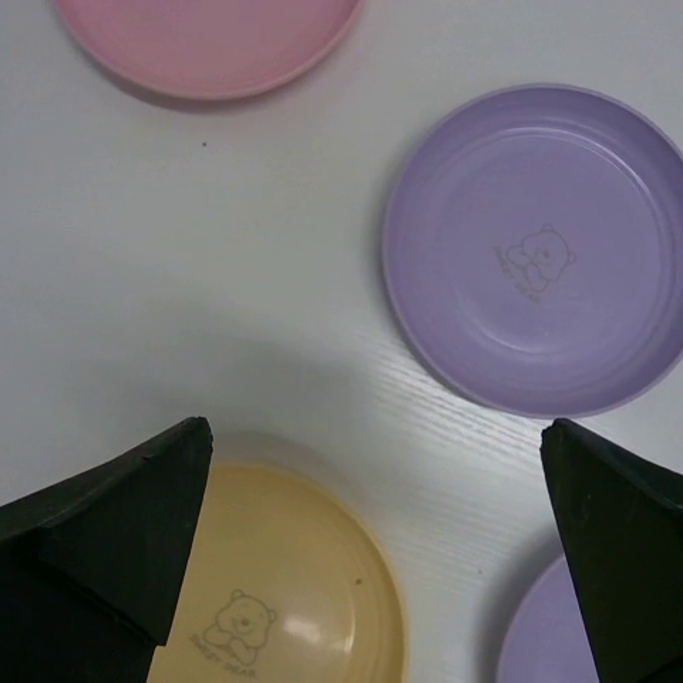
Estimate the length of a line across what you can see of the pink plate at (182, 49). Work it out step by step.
Real size ≈ 14.6 cm
Opposite edges: (86, 49), (332, 49)
Size in the image = 332 - 86 = 246 px
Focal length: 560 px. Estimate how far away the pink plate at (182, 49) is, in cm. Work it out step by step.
Distance = focal length × real size / size in the image = 560 × 14.6 / 246 = 33.2 cm
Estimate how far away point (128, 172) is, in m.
0.340
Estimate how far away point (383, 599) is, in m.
0.325
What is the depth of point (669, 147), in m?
0.334
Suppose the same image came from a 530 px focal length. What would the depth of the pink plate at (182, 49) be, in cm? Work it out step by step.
Distance = focal length × real size / size in the image = 530 × 14.6 / 246 = 31.5 cm
